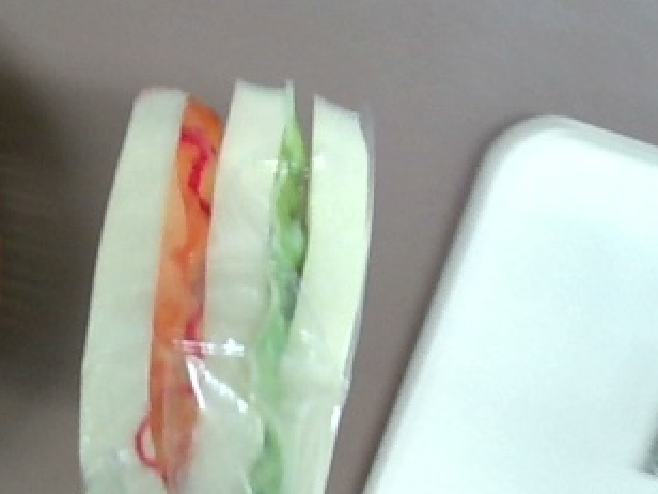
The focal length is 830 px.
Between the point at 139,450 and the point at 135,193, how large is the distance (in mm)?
42

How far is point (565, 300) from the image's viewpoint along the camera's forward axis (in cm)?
43.1

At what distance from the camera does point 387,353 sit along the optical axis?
1.444 ft

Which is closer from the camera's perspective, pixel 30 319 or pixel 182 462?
pixel 182 462

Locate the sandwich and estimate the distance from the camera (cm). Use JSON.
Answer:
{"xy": [225, 407], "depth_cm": 12.3}

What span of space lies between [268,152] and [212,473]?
0.05 meters

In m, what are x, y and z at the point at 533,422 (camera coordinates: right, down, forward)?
(0.111, 0.096, 0.447)

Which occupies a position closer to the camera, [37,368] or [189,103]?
[189,103]

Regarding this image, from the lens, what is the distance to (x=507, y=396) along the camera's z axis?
444 millimetres

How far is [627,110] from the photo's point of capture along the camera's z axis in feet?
1.35

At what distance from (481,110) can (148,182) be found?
0.981 feet

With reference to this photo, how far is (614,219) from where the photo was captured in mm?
421

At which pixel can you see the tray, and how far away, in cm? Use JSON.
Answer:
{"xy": [588, 321], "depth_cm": 43.4}

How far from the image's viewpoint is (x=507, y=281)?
428 mm

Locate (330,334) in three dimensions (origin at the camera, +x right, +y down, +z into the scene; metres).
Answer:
(0.000, 0.014, 0.130)

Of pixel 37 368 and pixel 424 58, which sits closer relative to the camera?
pixel 424 58

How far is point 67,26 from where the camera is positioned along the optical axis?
39.8 cm

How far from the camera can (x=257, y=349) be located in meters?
0.13

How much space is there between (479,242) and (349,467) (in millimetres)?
144
